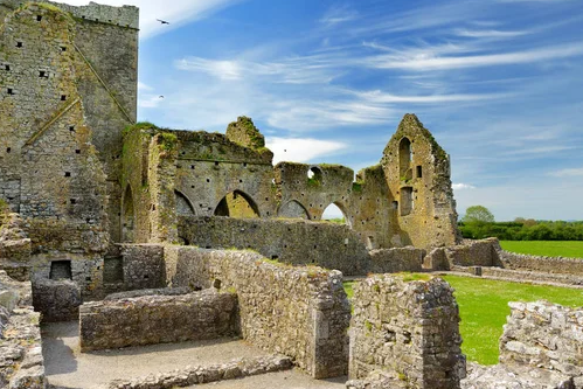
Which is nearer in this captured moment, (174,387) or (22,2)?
(174,387)

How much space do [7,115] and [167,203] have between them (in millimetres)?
6510

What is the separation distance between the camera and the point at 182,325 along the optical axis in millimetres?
10261

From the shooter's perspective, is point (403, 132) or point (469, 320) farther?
point (403, 132)

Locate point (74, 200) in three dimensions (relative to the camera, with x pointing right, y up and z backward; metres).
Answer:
(-8.06, -0.22, -18.02)

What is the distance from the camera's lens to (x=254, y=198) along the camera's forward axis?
97.9 ft

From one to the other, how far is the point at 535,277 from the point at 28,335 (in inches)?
942

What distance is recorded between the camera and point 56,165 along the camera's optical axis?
1792 cm

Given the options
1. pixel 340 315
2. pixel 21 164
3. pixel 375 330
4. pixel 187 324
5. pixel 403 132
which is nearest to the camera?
pixel 375 330

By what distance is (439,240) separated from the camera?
34.2 m

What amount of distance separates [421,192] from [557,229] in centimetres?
2137

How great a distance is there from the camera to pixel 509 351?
4.88 m

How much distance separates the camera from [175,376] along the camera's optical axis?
24.5ft

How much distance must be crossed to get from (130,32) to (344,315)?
26.8 m

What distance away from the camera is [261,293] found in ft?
31.4

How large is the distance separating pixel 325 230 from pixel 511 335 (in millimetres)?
19039

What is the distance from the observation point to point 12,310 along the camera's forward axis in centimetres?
758

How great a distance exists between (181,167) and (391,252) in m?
12.5

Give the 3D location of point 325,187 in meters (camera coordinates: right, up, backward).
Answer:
(2.45, 0.51, -35.80)

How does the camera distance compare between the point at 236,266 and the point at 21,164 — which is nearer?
the point at 236,266

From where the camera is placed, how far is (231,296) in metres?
10.7

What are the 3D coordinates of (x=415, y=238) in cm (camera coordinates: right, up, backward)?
(913, -327, -3666)

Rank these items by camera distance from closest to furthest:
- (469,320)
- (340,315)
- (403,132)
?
(340,315) → (469,320) → (403,132)
